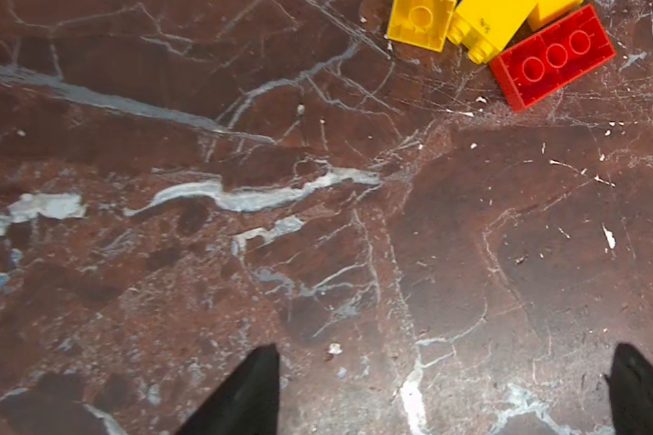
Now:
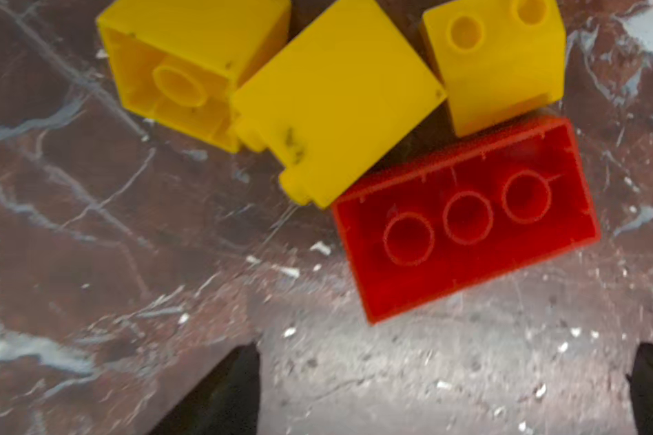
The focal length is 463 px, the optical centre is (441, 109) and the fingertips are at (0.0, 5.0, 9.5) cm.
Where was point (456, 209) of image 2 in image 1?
[551, 52]
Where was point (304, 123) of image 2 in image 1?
[487, 14]
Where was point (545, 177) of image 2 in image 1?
[586, 32]
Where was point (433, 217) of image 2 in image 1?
[541, 57]
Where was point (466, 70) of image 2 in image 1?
out of view
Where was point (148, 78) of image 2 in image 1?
[408, 15]
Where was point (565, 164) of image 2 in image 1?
[594, 24]
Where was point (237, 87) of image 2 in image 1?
[457, 5]
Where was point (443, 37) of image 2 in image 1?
out of view
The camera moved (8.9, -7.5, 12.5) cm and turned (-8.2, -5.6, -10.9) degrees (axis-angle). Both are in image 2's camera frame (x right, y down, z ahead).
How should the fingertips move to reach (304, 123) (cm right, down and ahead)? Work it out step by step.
Match in image 1: (487, 14)
Lens distortion: small
Corrected for the turn = (487, 14) rotated by (8.2, 5.6, 10.9) degrees = (561, -44)
Disparity in x = 561 − 304 = 257 px
Pixels from centre = 561 − 441 = 120 px
Depth = (focal length × move right − pixels from centre × move ahead) / disparity = (463 × 8.9 − 120 × 12.5) / 257 = (4120.7 − 1500) / 257 = 2620.7 / 257 = 10.2 cm
Right of the camera = (x − centre x) × depth / focal length = (304 − 441) × 10.2 / 463 = -3.0 cm
Down from the camera = (y − centre y) × depth / focal length = (123 − 109) × 10.2 / 463 = 0.3 cm
Offset = (right, down, depth) − fingertips = (-3.0, 0.3, 10.2) − (0.0, 5.0, 9.5) = (-3.0, -4.7, 0.7) cm
Would closing now pinch that exact spot? no
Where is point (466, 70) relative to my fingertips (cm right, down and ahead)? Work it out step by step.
Match in image 1: out of view, so can't triangulate
Estimated depth ≈ 11.1 cm
Right of the camera = (x − centre x) × depth / focal length = (466 − 441) × 11.1 / 463 = 0.6 cm
Down from the camera = (y − centre y) × depth / focal length = (70 − 109) × 11.1 / 463 = -0.9 cm
Offset = (right, down, depth) − fingertips = (0.6, -0.9, 11.1) − (0.0, 5.0, 9.5) = (0.6, -5.9, 1.6) cm
Would closing now pinch that exact spot? no
